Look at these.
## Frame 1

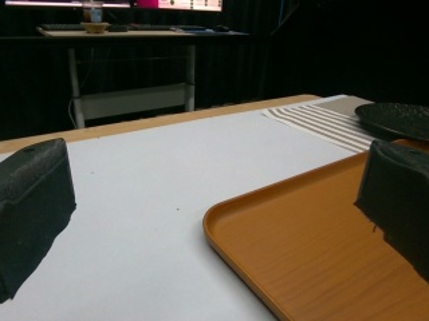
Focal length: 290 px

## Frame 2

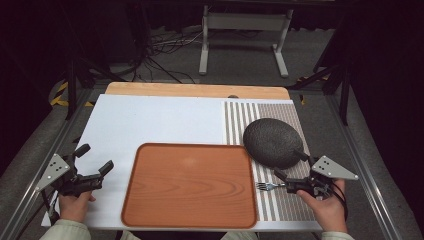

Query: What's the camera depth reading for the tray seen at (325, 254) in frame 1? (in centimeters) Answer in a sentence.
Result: The tray seen at (325, 254) in frame 1 sits about 23.4 cm away.
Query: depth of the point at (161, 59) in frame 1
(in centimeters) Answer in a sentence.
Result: I'd estimate 197.1 cm.
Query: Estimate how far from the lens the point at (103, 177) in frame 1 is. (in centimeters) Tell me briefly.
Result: Roughly 31.7 cm from the viewpoint.
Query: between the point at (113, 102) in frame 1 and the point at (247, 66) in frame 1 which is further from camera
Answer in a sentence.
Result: That's the point at (247, 66) in frame 1.
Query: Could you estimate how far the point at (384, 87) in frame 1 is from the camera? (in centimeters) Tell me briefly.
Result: Roughly 88.9 cm from the viewpoint.
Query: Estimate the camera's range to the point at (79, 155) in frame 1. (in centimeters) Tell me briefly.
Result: 35.9 cm from the camera.
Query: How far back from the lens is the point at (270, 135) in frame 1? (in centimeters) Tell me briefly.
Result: About 46.7 cm from the camera.
